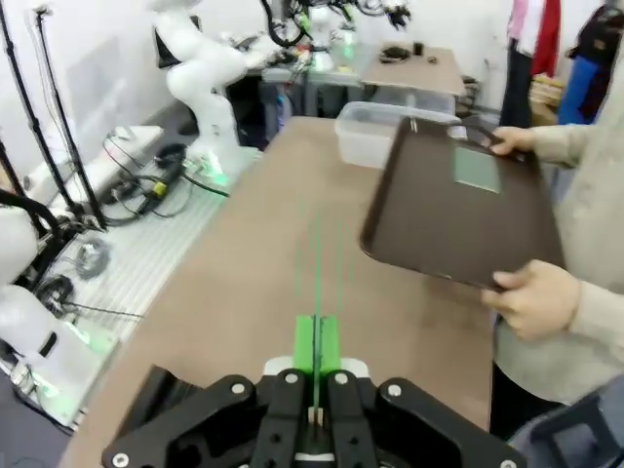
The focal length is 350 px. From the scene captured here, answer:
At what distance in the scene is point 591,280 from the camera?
0.379m

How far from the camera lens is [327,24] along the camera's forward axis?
5.612 feet

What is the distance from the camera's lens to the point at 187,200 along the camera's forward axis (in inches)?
40.50

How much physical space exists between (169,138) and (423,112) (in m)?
2.645

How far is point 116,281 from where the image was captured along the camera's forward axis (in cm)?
80.6

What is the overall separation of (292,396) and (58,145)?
5.387 feet

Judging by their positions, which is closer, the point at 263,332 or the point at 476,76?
the point at 263,332

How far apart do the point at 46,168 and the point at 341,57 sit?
1.884 meters

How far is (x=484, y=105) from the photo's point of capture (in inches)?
119.99

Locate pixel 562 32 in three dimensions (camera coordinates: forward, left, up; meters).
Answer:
(2.072, -2.209, 1.880)

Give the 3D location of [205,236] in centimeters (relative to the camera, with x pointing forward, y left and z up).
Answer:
(71.7, 22.6, 1.9)

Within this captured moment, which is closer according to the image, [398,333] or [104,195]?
[398,333]

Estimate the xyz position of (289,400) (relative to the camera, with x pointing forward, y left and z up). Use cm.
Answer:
(9.2, 0.6, -4.4)

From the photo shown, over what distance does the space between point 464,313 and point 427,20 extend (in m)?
3.080

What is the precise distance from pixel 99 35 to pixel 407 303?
10.278 ft

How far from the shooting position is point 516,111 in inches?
89.83

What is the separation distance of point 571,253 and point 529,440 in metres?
1.162

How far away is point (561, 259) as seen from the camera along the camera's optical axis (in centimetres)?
40.9

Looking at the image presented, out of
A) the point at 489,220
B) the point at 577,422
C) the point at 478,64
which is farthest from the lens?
the point at 478,64

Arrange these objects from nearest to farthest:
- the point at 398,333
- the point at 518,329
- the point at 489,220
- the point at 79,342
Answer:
1. the point at 518,329
2. the point at 489,220
3. the point at 398,333
4. the point at 79,342

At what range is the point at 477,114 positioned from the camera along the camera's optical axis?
3018 millimetres

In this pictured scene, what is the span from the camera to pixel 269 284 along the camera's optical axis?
2.029 feet
